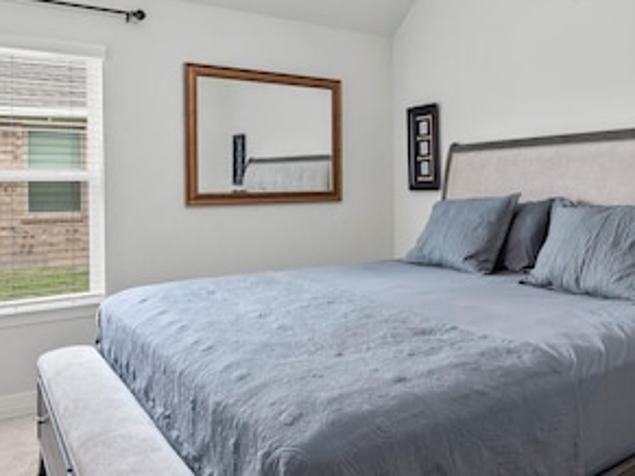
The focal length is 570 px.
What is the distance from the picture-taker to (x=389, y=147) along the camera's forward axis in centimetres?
463

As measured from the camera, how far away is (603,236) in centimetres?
234

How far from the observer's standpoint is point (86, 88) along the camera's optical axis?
3552 millimetres

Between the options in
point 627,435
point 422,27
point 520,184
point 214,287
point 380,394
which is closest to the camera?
point 380,394

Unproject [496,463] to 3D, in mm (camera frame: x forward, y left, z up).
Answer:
(1305, -416, -511)

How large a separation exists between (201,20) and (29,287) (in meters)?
1.96

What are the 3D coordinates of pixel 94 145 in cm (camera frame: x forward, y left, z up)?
(359, 132, 58)

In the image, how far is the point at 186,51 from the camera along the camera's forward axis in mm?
3773

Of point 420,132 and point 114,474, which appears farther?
point 420,132

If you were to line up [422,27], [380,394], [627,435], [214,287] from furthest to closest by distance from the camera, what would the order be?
[422,27]
[214,287]
[627,435]
[380,394]

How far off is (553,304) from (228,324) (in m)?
1.21

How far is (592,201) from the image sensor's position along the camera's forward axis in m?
2.87

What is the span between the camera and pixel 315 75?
4.26 metres

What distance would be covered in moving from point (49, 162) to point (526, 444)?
10.3 ft

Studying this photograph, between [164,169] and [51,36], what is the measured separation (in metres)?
0.98

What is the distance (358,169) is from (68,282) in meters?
2.18

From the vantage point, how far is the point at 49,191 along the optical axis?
3.56m

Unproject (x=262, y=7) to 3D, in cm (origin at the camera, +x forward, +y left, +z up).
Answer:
(394, 36, 163)

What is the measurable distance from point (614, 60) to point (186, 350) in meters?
2.60

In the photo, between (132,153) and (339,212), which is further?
(339,212)

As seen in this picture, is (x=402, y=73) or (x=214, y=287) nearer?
(x=214, y=287)

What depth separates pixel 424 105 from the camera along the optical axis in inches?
166

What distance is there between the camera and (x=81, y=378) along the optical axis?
7.17 ft
